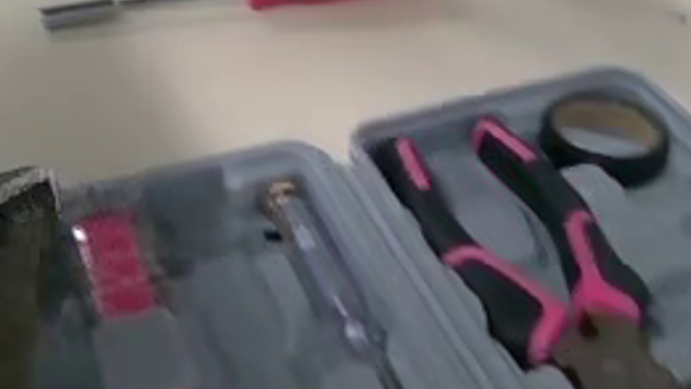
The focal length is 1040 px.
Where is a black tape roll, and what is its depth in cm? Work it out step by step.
Location: (599, 125)
Edge pixels: (545, 114), (668, 155)
Apparent span = sqrt((668 - 545)^2 + (155 - 114)^2) = 130 px
Real span ≈ 4.3 cm
Depth = focal length * real span / apparent span = 1040 * 4.3 / 130 = 34.4 cm
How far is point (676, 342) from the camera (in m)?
0.284
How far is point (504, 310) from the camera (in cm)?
28.6
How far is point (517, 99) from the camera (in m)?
0.364
